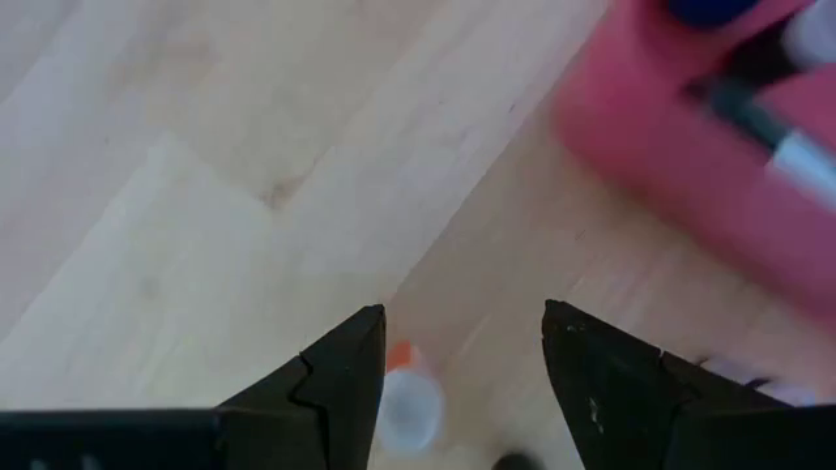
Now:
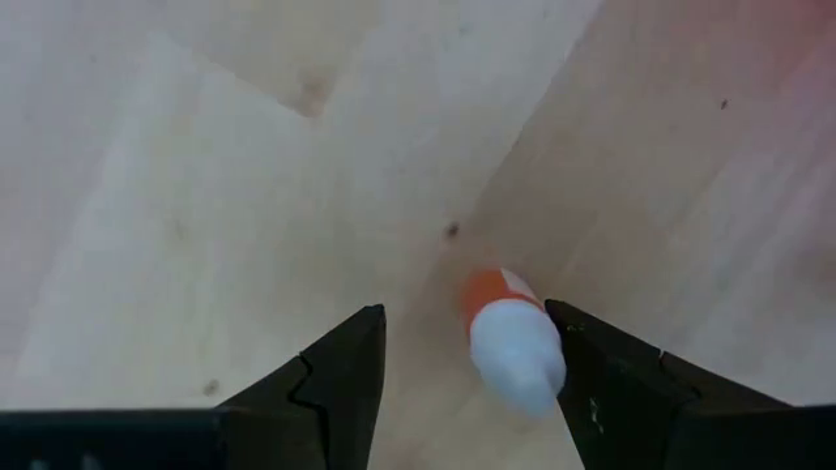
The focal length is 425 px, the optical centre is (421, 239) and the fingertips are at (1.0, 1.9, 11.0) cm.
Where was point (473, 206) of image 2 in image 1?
[399, 286]
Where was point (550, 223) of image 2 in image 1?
[457, 305]
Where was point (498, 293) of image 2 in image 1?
[405, 359]
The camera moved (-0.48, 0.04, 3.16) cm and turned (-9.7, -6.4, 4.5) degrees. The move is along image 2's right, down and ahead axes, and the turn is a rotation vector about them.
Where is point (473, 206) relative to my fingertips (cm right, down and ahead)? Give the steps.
Same point in image 1: (399, 286)
Lens distortion: small
With the camera's turn undone = (399, 286) rotated by (9.7, 6.4, -4.5) degrees = (447, 214)
Disparity in x = 447 - 473 = -26 px
Pixels from centre = 447 - 421 = 26 px
Depth = (focal length * move right - pixels from centre * move ahead) / disparity = (425 * (-0.48) - 26 * 3.16) / (-26) = (-204 - 82.16) / (-26) = -286.16 / (-26) = 11.0 cm
Right of the camera = (x - centre x) * depth / focal length = (473 - 421) * 11.0 / 425 = 1.3 cm
Down from the camera = (y - centre y) * depth / focal length = (206 - 239) * 11.0 / 425 = -0.9 cm
From the fingertips = (right, down, depth) - fingertips = (1.3, -0.9, 11.0) - (1.0, 1.9, 11.0) = (0.3, -2.8, 0.0) cm
Between the fingers? no
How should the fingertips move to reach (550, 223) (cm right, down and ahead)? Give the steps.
Same point in image 1: (457, 305)
Lens distortion: small
With the camera's turn undone = (457, 305) rotated by (9.7, 6.4, -4.5) degrees = (507, 228)
Disparity in x = 507 - 550 = -43 px
Pixels from centre = 507 - 421 = 86 px
Depth = (focal length * move right - pixels from centre * move ahead) / disparity = (425 * (-0.48) - 86 * 3.16) / (-43) = (-204 - 271.76) / (-43) = -475.76 / (-43) = 11.1 cm
Right of the camera = (x - centre x) * depth / focal length = (550 - 421) * 11.1 / 425 = 3.4 cm
Down from the camera = (y - centre y) * depth / focal length = (223 - 239) * 11.1 / 425 = -0.4 cm
From the fingertips = (right, down, depth) - fingertips = (3.4, -0.4, 11.1) - (1.0, 1.9, 11.0) = (2.4, -2.3, 0.1) cm
Between the fingers? no
